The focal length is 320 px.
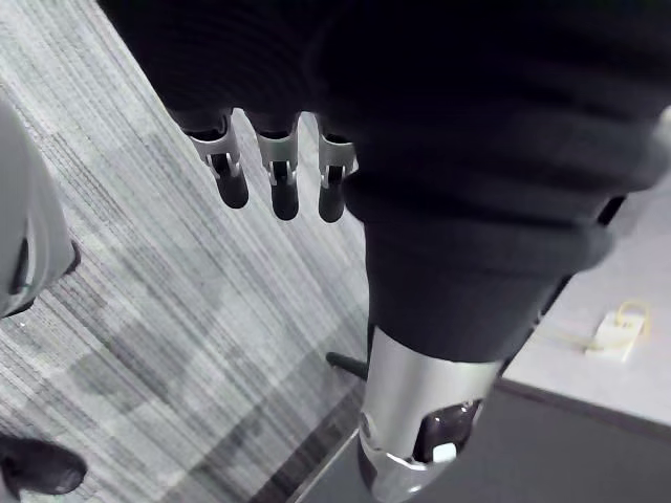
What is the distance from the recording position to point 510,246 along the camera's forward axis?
61mm

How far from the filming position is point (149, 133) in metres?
0.539

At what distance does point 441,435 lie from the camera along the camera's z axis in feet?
0.314

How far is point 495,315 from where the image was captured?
0.071 m

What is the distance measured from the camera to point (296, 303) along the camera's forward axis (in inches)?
26.97

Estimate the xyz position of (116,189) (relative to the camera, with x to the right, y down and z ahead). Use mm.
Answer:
(-375, -115, 520)

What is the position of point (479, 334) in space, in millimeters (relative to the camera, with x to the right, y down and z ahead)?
(31, 18, 74)

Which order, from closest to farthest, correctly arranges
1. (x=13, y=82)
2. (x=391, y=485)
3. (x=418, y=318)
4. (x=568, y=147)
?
(x=568, y=147) → (x=418, y=318) → (x=391, y=485) → (x=13, y=82)

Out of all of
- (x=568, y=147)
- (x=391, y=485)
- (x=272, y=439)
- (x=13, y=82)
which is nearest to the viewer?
(x=568, y=147)

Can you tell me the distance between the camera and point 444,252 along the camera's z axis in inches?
2.48

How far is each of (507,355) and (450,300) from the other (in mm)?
31

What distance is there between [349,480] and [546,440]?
23.3 centimetres

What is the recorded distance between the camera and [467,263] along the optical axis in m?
0.063

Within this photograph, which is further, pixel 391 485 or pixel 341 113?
pixel 391 485

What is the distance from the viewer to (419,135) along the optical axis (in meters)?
0.056

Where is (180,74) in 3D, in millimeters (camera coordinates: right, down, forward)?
(-39, -44, 75)

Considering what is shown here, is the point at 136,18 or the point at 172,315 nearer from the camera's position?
the point at 136,18

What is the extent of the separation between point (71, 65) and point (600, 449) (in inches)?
32.66

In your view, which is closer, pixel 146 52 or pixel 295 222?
pixel 146 52

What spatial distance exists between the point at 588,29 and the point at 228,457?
760mm

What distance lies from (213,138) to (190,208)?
50.8cm

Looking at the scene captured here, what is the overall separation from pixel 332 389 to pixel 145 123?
64.6 cm

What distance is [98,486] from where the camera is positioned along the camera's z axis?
1.686ft
